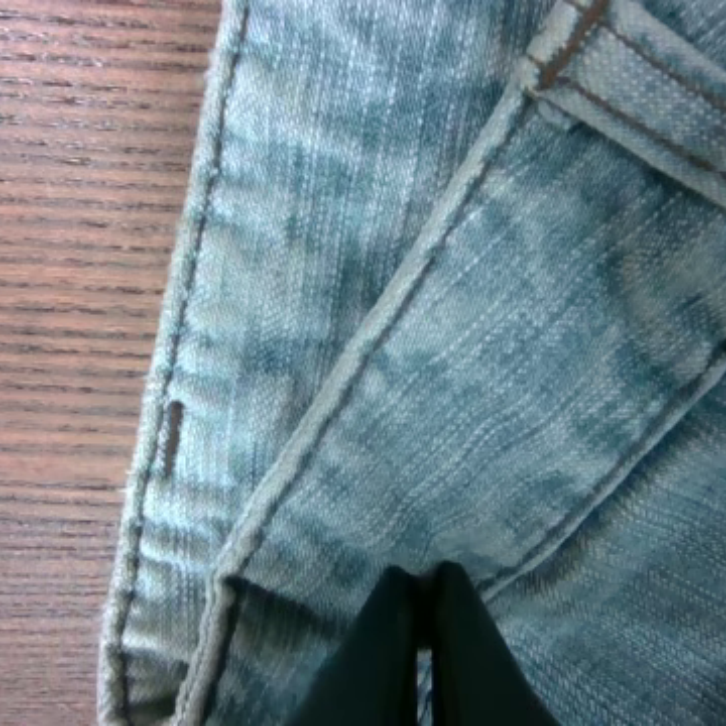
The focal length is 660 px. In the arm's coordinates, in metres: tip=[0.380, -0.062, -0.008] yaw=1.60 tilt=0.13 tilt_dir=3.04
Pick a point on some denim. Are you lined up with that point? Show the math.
Denim: pixel (531, 194)
Going straight down, the gripper lands at: (423, 596)
Error right in the image ≈ 0.012 m
Error up in the image ≈ 0.058 m
Image right, in the arm's axes = (cos(yaw), sin(yaw)) = (cos(1.60), sin(1.60)) = (-0.029, 1.000)
Image up, in the arm's axes = (-sin(yaw), cos(yaw)) = (-1.000, -0.029)
Move = error right × image right + error up × image up = 0.012 × (-0.029, 1.000) + 0.058 × (-1.000, -0.029) = (-0.058, 0.010) m
Target = tip + move = (0.380, -0.062) + (-0.058, 0.010) = (0.322, -0.052) m
Length of the move = √((-0.058)² + 0.010²) = 0.059 m
Lined up (within 0.02 m)? 0.059 ≥ 0.02, so no
